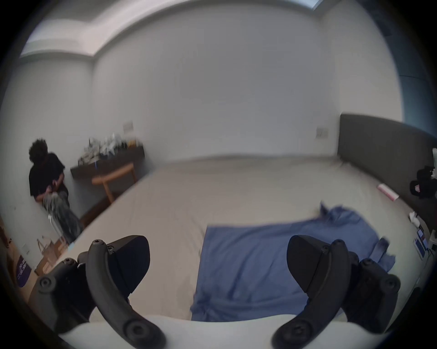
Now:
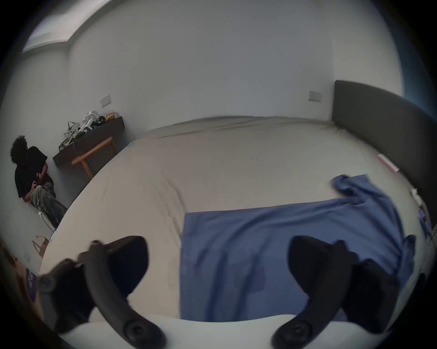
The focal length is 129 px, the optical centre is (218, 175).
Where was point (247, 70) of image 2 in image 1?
[260, 111]
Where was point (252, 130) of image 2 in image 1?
[263, 171]
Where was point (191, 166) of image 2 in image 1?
[212, 205]
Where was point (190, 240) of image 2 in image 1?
[214, 266]
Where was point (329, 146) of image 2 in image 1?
[331, 184]
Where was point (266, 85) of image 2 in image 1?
[276, 125]
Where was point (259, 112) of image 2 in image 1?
[270, 150]
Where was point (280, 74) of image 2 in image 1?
[289, 114]
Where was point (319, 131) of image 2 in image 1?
[323, 168]
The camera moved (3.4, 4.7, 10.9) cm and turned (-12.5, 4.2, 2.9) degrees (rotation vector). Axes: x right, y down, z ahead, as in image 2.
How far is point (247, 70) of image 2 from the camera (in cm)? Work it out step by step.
Same point in image 1: (260, 111)
Lens distortion: too large to triangulate
Depth: about 84.7 cm
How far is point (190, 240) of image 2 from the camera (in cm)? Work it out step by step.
Same point in image 1: (214, 266)
Lens distortion: too large to triangulate
Depth: about 24.8 cm
